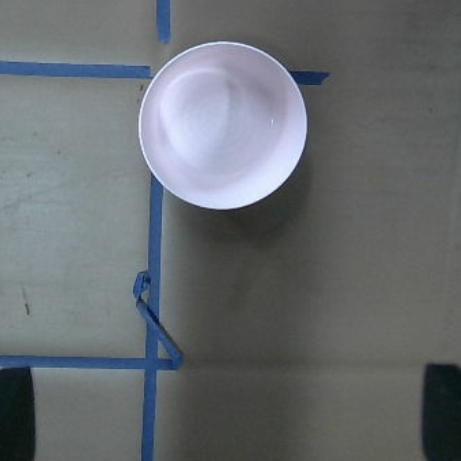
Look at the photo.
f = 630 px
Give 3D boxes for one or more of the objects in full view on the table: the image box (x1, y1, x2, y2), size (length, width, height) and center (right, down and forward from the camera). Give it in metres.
- white bowl: [139, 41, 307, 210]; [0.118, 0.115, 0.042]; [-0.007, -0.079, 0.467] m

